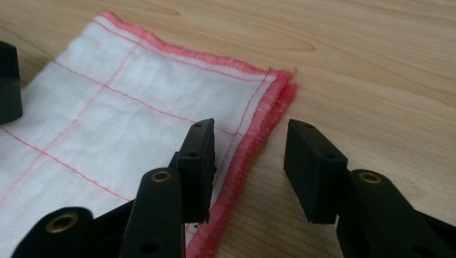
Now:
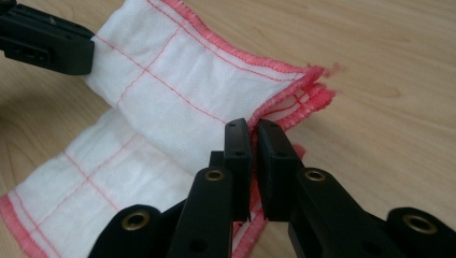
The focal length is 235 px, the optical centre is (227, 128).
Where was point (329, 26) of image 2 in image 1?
[209, 41]
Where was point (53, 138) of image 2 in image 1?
out of view
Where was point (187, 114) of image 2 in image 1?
moved
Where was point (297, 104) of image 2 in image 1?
moved
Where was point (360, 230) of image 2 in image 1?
on the gripper
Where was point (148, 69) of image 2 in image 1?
moved
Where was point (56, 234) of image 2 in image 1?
out of view
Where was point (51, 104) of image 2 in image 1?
out of view
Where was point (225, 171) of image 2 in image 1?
on the gripper
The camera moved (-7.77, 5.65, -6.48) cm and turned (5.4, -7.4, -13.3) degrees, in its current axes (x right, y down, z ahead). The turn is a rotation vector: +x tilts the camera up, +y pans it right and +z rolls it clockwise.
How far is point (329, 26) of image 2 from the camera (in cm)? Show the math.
In image 1: (209, 41)
Lens distortion: small
Corrected for the turn = (209, 41) rotated by (-5.4, 7.4, 13.3) degrees = (257, 67)
Shift in x = 257 - 329 = -72 px
Pixels from centre = 257 - 227 = 30 px
Depth = (focal length × move right - pixels from centre × move ahead) / shift = (235 × (-7.77) - 30 × (-6.48)) / (-72) = (-1825.95 - (-194.4)) / (-72) = -1631.55 / (-72) = 22.7 cm
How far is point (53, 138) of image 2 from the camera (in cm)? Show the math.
In image 1: out of view, so can't triangulate
Estimated depth ≈ 18.4 cm
